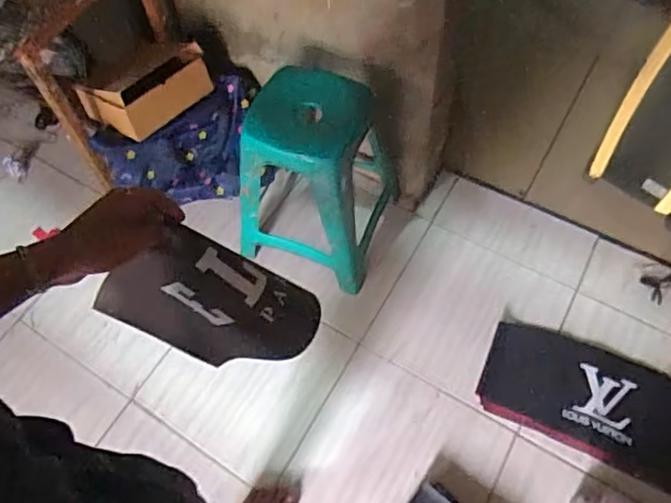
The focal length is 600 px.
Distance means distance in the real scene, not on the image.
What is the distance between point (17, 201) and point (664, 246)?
5.897ft

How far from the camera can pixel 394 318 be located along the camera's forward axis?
1.49m

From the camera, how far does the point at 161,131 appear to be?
4.967ft

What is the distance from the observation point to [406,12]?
1179mm

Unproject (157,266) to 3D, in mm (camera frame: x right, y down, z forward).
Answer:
(-182, 14, 615)

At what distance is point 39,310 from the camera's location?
4.640 ft

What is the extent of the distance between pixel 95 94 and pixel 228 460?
0.91 meters

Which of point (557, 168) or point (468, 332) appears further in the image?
point (557, 168)

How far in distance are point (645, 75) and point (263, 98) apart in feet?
2.70

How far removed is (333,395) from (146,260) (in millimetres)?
895

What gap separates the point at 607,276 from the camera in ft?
5.03

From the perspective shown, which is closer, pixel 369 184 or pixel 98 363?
pixel 98 363

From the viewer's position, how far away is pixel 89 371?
143.3cm

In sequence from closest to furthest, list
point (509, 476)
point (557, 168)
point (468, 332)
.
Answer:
point (509, 476) < point (468, 332) < point (557, 168)

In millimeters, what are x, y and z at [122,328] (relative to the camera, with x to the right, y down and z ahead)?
(-503, 176, 1437)

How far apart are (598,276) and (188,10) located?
1.26 meters

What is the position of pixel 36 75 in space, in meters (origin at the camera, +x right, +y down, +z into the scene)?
(-0.660, -0.389, 1.276)

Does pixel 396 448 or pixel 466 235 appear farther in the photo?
pixel 466 235

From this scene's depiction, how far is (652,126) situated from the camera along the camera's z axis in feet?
4.43

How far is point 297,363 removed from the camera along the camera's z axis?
1435 mm

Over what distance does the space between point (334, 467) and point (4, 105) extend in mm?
1389

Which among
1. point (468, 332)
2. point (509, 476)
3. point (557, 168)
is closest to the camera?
point (509, 476)

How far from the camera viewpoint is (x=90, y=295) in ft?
4.61
